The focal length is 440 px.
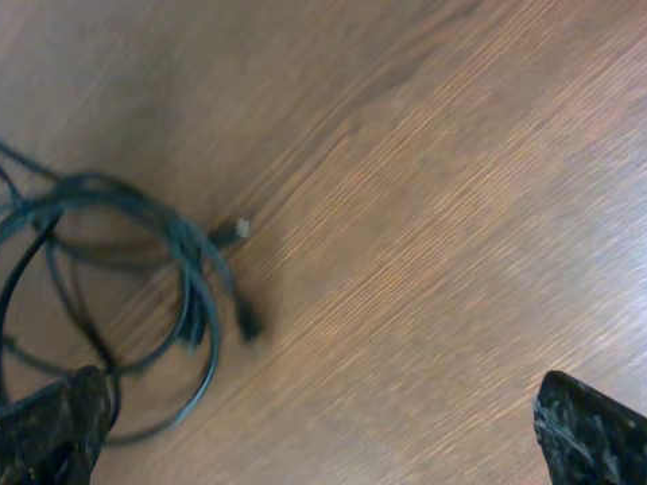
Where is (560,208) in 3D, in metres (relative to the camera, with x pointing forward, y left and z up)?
(0.238, -0.129, 0.019)

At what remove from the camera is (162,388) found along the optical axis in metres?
0.32

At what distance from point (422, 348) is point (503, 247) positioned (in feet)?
0.25

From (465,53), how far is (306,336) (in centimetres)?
19.7

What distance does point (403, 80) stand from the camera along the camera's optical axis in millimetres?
263

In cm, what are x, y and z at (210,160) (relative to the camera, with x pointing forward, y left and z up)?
(30.7, 7.9, 5.7)

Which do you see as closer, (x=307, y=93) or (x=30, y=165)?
(x=307, y=93)

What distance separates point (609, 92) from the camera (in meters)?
0.23

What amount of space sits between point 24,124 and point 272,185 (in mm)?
235

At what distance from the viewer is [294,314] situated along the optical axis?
0.29 m

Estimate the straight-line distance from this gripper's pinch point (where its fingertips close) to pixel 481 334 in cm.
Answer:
18.3

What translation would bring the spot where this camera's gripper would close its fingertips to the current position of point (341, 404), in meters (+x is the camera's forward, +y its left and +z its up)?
(0.184, -0.012, -0.069)

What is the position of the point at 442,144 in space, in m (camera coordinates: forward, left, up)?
(0.257, -0.070, 0.057)

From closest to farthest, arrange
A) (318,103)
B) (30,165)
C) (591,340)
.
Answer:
1. (591,340)
2. (318,103)
3. (30,165)

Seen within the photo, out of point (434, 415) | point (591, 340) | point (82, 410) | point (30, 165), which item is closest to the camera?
point (82, 410)

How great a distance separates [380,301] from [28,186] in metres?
0.31

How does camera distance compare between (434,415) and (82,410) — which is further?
(434,415)

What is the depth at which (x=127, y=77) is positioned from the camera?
32.9 centimetres

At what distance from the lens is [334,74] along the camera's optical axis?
0.28 m

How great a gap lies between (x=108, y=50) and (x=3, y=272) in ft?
0.69

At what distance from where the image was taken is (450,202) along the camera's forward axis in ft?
0.84

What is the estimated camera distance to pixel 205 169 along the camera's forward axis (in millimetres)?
308

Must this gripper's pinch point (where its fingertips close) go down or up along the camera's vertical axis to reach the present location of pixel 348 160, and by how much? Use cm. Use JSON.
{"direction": "up", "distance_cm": 8.6}

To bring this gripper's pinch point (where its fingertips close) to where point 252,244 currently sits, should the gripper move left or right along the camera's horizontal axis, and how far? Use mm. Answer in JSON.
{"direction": "left", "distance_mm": 47}

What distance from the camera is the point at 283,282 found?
289mm

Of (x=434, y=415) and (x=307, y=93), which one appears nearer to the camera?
(x=434, y=415)

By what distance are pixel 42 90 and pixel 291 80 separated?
222mm
